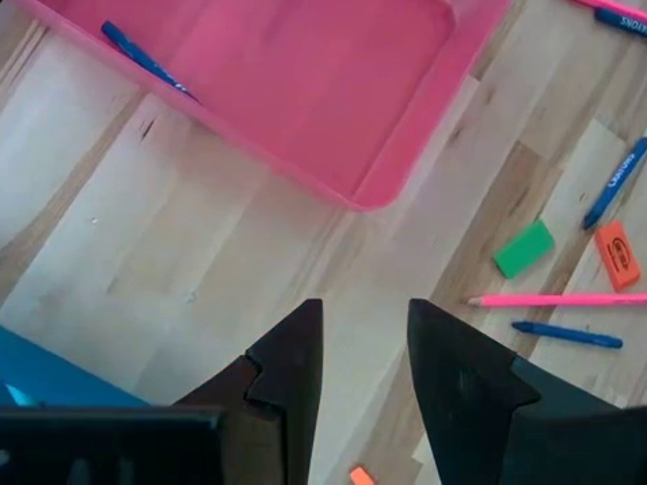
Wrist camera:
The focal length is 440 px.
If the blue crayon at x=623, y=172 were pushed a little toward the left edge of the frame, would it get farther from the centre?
No.
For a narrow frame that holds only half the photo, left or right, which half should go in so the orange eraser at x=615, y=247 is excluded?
Left.
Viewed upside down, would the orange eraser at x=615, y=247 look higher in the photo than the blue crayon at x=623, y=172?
Yes.
